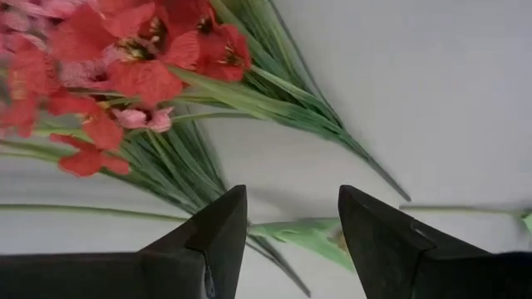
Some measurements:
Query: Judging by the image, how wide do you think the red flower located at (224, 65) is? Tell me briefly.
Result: Approximately 2.0cm.
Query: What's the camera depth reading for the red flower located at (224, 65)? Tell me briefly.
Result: Maybe 13.8cm.
